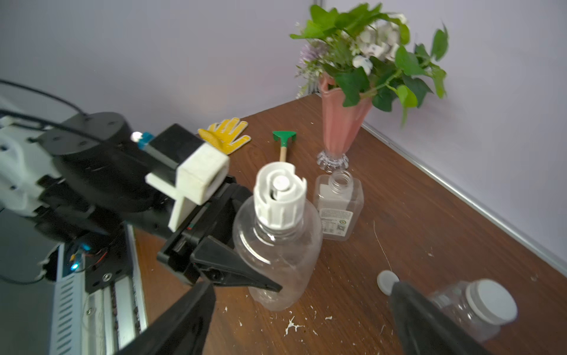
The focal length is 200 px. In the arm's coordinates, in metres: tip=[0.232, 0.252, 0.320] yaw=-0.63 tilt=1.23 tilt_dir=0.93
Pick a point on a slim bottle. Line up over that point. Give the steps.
Slim bottle: pixel (473, 306)
Going straight down, the gripper lands: below the image
Gap right in the image ≈ 0.217 m
Gap up in the image ≈ 0.035 m
Image right, in the arm's axes = (cos(yaw), sin(yaw)) = (cos(-0.63), sin(-0.63)) = (0.808, -0.589)
Image up, in the arm's axes = (-sin(yaw), cos(yaw)) = (0.589, 0.808)
Move = gap right × image right + gap up × image up = 0.217 × (0.808, -0.589) + 0.035 × (0.589, 0.808) = (0.196, -0.100) m
New position = tip + move = (0.232, 0.252) + (0.196, -0.100) = (0.428, 0.152) m
Distance to move = √(0.196² + (-0.100)²) = 0.220 m
Lined up already (within 0.02 m)? 0.220 ≥ 0.02, so no
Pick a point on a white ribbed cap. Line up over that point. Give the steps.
White ribbed cap: pixel (279, 200)
Going straight down, the gripper lands: below the image
Gap right in the image ≈ -0.009 m
Gap up in the image ≈ 0.040 m
Image right, in the arm's axes = (cos(yaw), sin(yaw)) = (cos(-0.63), sin(-0.63)) = (0.808, -0.589)
Image up, in the arm's axes = (-sin(yaw), cos(yaw)) = (0.589, 0.808)
Move = gap right × image right + gap up × image up = -0.009 × (0.808, -0.589) + 0.040 × (0.589, 0.808) = (0.016, 0.038) m
New position = tip + move = (0.232, 0.252) + (0.016, 0.038) = (0.248, 0.290) m
Distance to move = √(0.016² + 0.038²) = 0.041 m
Lined up already (within 0.02 m)? 0.041 ≥ 0.02, so no
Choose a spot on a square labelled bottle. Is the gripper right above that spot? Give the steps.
Square labelled bottle: pixel (337, 206)
Going straight down, the gripper lands: below the image
Gap right in the image ≈ 0.082 m
Gap up in the image ≈ 0.184 m
Image right, in the arm's axes = (cos(yaw), sin(yaw)) = (cos(-0.63), sin(-0.63)) = (0.808, -0.589)
Image up, in the arm's axes = (-sin(yaw), cos(yaw)) = (0.589, 0.808)
Move = gap right × image right + gap up × image up = 0.082 × (0.808, -0.589) + 0.184 × (0.589, 0.808) = (0.175, 0.100) m
New position = tip + move = (0.232, 0.252) + (0.175, 0.100) = (0.407, 0.352) m
Distance to move = √(0.175² + 0.100²) = 0.202 m
Lined up (within 0.02 m)? 0.202 ≥ 0.02, so no
